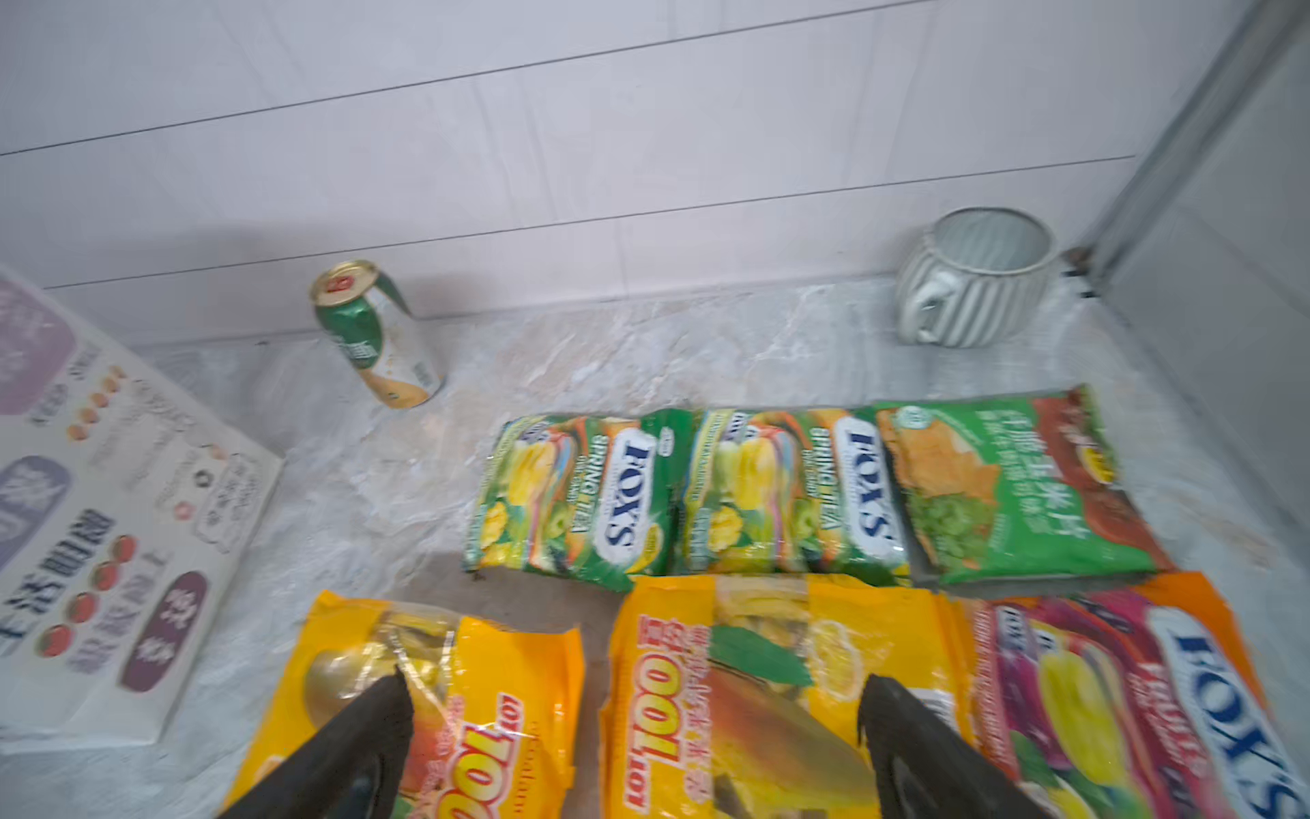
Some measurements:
Query: The Spring Tea packet at (580, 490) less wide than 8cm? (yes/no)
Result: No.
Query: how far is it the yellow-orange snack packet at (493, 680) to the Spring Tea packet at (580, 490)
Report lengths in centimetres.
Result: Roughly 12.5cm.
Query: How much distance separates the camera from the green-and-gold can in centimetres?
Result: Roughly 35.8cm.
Query: Tell me how far into the scene the yellow-orange snack packet at (493, 680) sits, measured from the camera. Report lengths in centimetres.
Result: Roughly 23.6cm.
Query: Estimate depth: the Spring Tea packet at (580, 490). Report lengths in centimetres.
Result: Roughly 32.4cm.
